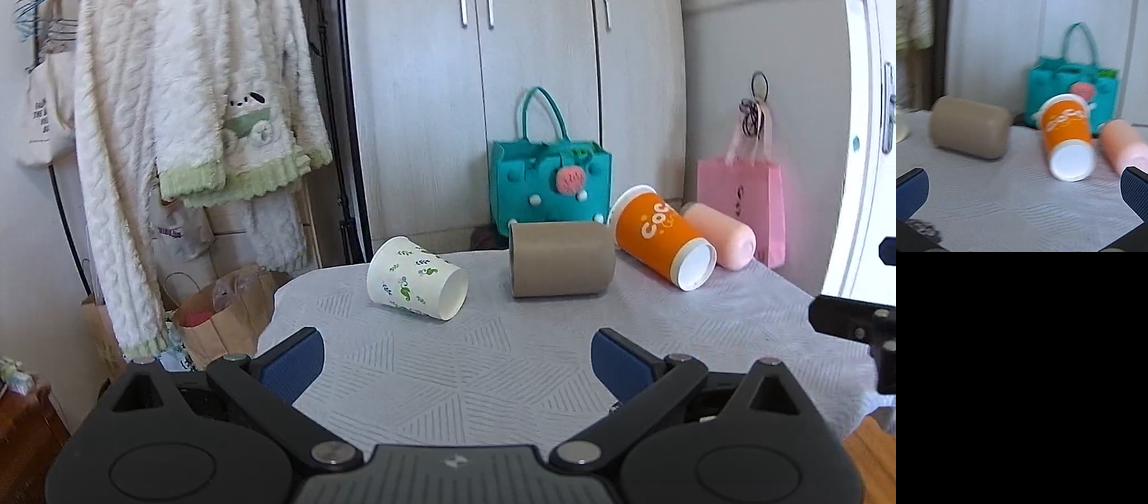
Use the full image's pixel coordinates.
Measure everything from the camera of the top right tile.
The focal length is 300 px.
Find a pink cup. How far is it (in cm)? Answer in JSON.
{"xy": [1126, 146], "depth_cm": 41.0}
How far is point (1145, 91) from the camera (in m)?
1.160
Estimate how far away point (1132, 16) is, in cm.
107.7
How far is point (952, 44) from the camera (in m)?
1.138
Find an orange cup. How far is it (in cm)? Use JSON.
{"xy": [1069, 140], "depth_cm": 39.1}
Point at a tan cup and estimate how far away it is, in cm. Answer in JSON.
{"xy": [971, 127], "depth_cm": 41.2}
